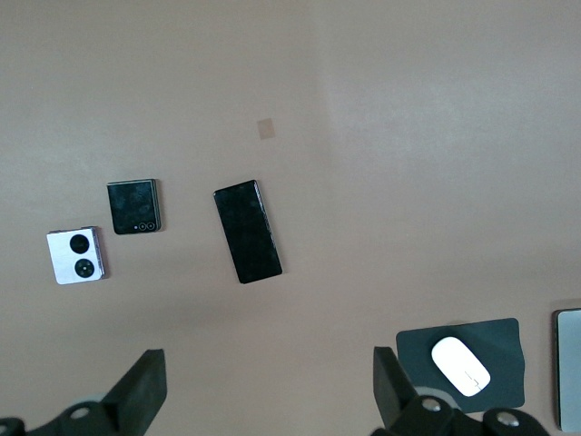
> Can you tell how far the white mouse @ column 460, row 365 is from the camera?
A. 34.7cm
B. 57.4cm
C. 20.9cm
B.
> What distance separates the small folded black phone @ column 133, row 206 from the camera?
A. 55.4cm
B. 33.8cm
A.
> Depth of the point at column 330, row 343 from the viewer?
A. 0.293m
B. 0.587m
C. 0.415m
B.
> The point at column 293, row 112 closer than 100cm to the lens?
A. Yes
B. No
A.
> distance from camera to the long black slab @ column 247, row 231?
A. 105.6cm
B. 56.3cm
B.
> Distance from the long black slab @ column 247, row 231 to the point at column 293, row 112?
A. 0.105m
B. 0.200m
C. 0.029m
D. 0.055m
B.
